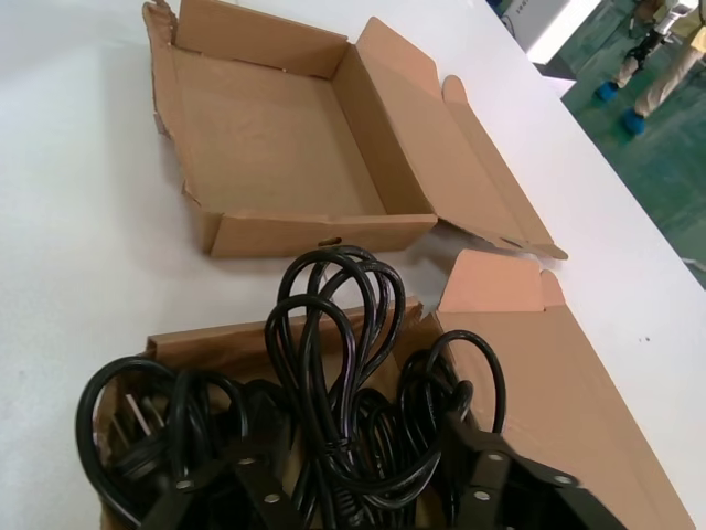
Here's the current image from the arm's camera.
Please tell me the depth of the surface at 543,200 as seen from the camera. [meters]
~0.582 m
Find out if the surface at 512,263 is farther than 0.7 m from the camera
no
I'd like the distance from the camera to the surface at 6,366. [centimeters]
~21.8 cm
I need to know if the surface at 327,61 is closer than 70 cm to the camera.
yes
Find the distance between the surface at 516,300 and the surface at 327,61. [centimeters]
~31.5 cm
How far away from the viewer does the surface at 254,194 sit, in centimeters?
~34.9 cm
